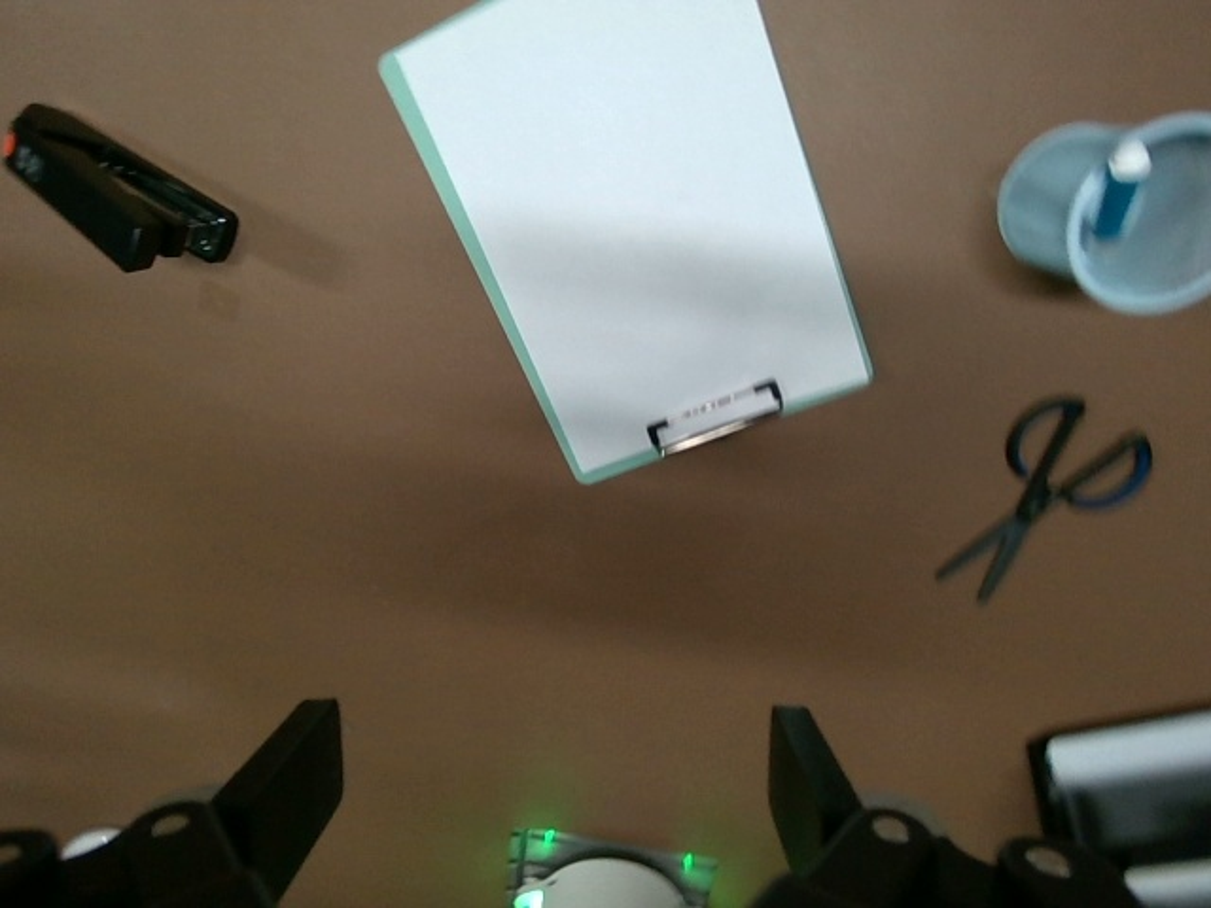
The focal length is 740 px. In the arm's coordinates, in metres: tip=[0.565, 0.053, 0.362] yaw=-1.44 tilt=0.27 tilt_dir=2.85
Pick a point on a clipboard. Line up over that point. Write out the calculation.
Clipboard: pixel (608, 142)
Where the gripper would land: (647, 355)
Offset right in the picture: about -0.025 m
Offset up in the picture: about 0.135 m
Picture right, in the arm's axes = (cos(yaw), sin(yaw)) = (cos(-1.44), sin(-1.44)) = (0.130, -0.991)
Picture up, in the arm's axes = (-sin(yaw), cos(yaw)) = (0.991, 0.130)
Move = offset right * picture right + offset up * picture up = -0.025 * (0.130, -0.991) + 0.135 * (0.991, 0.130) = (0.131, 0.042) m
Goal = tip + move = (0.565, 0.053) + (0.131, 0.042) = (0.696, 0.095) m
Distance to move = sqrt(0.131^2 + 0.042^2) = 0.138 m
Lined up already (within 0.02 m)? 0.138 >= 0.02, so no
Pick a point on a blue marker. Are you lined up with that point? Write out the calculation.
Blue marker: pixel (1128, 165)
Where the gripper would land: (647, 355)
Offset right in the picture: about 0.224 m
Offset up in the picture: about 0.118 m
Picture right, in the arm's axes = (cos(yaw), sin(yaw)) = (cos(-1.44), sin(-1.44)) = (0.130, -0.991)
Picture up, in the arm's axes = (-sin(yaw), cos(yaw)) = (0.991, 0.130)
Move = offset right * picture right + offset up * picture up = 0.224 * (0.130, -0.991) + 0.118 * (0.991, 0.130) = (0.146, -0.207) m
Goal = tip + move = (0.565, 0.053) + (0.146, -0.207) = (0.711, -0.154) m
Distance to move = sqrt(0.146^2 + (-0.207)^2) = 0.253 m
Lined up (within 0.02 m)? 0.253 >= 0.02, so no
